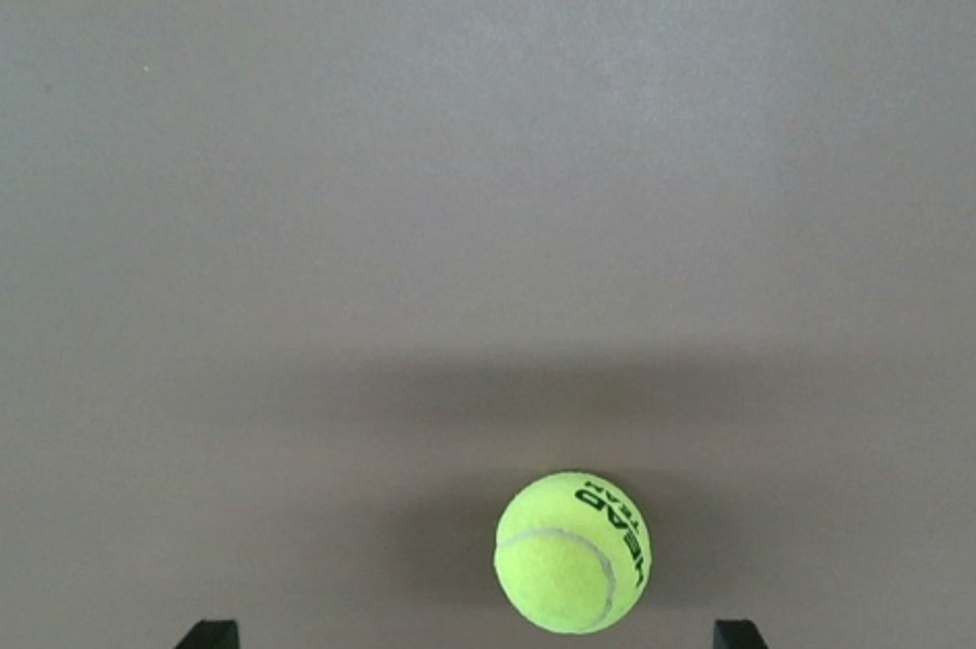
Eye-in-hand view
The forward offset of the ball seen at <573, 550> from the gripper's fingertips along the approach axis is 15.1 cm.
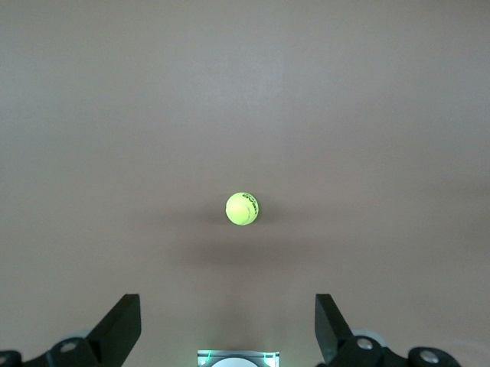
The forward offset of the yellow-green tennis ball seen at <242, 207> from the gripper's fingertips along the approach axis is 41.7 cm.
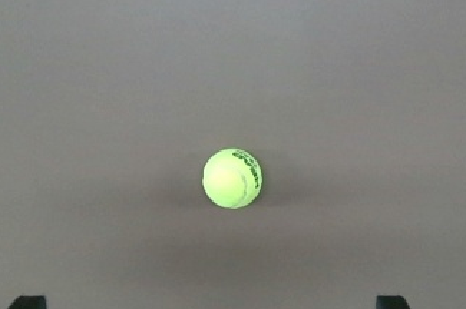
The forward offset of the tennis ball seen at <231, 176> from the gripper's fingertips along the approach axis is 43.3 cm.
